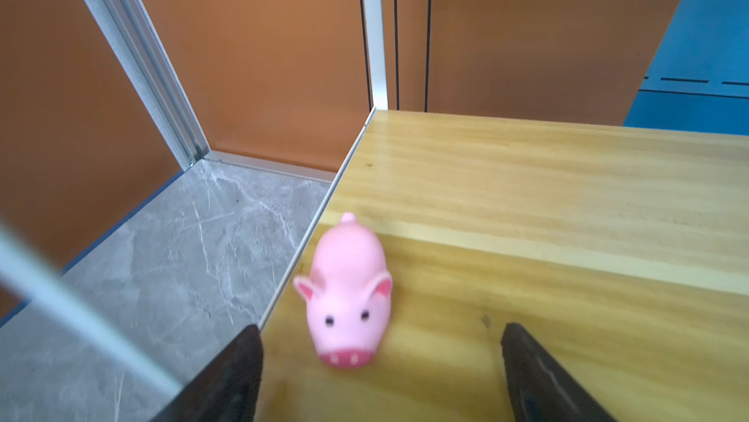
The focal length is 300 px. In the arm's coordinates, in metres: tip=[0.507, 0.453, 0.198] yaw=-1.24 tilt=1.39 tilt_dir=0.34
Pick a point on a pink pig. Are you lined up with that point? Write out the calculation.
Pink pig: at (346, 290)
Spot straight below the gripper: (379, 347)
Error right in the image ≈ -0.010 m
Error up in the image ≈ 0.011 m
Image right, in the arm's axes = (cos(yaw), sin(yaw)) = (cos(-1.24), sin(-1.24)) = (0.325, -0.946)
Image up, in the arm's axes = (-sin(yaw), cos(yaw)) = (0.946, 0.325)
Move = error right * image right + error up * image up = -0.010 * (0.325, -0.946) + 0.011 * (0.946, 0.325) = (0.007, 0.013) m
Target = tip + move = (0.507, 0.453) + (0.007, 0.013) = (0.514, 0.466) m
Distance to move = sqrt(0.007^2 + 0.013^2) = 0.015 m
Lined up (within 0.02 m)? 0.015 < 0.02, so yes
